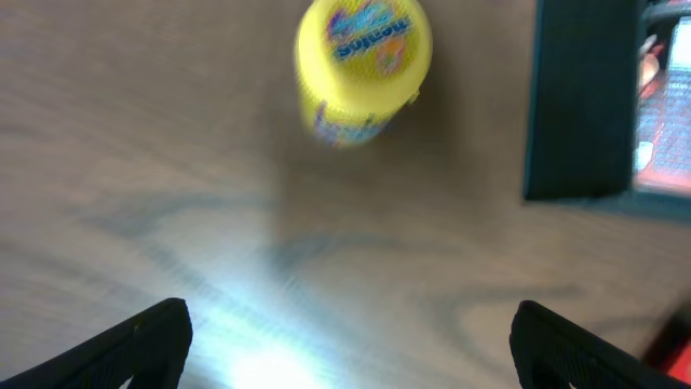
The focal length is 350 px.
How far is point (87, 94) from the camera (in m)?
0.208
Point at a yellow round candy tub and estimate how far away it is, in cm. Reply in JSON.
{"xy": [363, 41], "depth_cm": 13.6}
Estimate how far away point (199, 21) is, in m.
0.219
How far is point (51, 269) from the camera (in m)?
0.200
